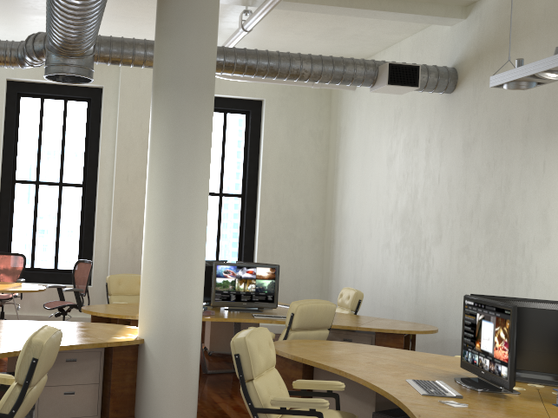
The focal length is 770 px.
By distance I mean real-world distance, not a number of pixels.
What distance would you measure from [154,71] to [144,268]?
161cm

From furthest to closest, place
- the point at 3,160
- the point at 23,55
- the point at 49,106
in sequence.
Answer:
the point at 49,106, the point at 3,160, the point at 23,55

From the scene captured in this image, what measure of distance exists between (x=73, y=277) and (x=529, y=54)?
6279 millimetres

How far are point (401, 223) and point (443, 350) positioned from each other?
6.39ft

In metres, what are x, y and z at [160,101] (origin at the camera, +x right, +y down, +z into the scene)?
(-0.94, -0.87, 6.11)

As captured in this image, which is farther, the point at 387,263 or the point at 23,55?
the point at 387,263

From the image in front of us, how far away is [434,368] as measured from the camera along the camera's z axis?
18.9 ft

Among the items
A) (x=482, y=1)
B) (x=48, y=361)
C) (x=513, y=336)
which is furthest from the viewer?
(x=482, y=1)

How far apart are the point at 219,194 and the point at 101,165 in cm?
213

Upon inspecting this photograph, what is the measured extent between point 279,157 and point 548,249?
20.1 feet

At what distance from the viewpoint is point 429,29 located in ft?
34.0

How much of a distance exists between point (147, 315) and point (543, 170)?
421 cm

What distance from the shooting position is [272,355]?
16.6 ft

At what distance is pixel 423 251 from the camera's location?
1010 cm

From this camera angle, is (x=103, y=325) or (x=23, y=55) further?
(x=23, y=55)

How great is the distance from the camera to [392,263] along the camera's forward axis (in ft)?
35.8

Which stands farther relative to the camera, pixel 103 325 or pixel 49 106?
pixel 49 106

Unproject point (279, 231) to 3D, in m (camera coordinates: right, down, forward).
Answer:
(-0.01, 0.38, 13.22)

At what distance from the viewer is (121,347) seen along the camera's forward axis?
6.03m

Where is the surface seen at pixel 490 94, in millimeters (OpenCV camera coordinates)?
(2264, -1252, 8913)

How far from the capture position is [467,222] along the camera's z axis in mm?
9187

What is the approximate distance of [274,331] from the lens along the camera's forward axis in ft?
43.0

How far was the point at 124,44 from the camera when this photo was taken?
27.6ft
